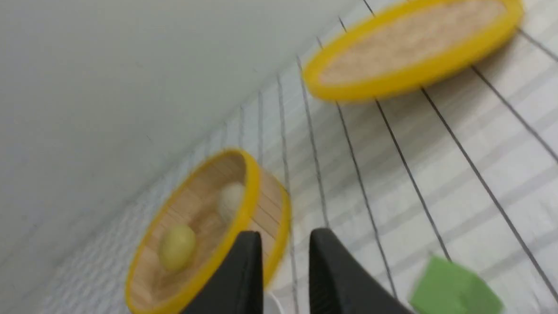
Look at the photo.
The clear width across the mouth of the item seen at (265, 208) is 8in.
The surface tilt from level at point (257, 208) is 86°.
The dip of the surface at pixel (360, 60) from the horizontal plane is 22°.
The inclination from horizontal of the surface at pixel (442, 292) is 5°.
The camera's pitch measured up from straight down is 63°.
